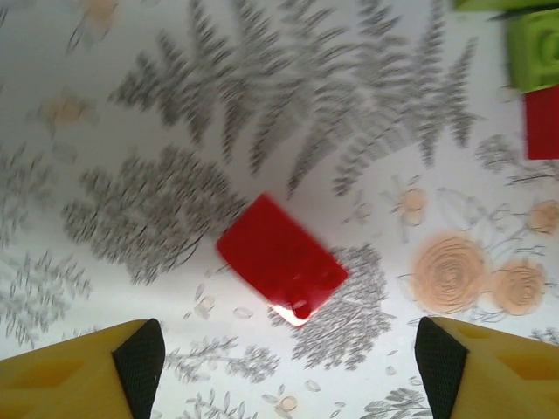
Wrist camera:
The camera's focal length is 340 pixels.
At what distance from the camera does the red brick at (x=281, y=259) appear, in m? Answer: 0.135 metres.
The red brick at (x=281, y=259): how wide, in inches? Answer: roughly 1.2 inches
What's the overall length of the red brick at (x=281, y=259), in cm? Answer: 5.0 centimetres end to end.
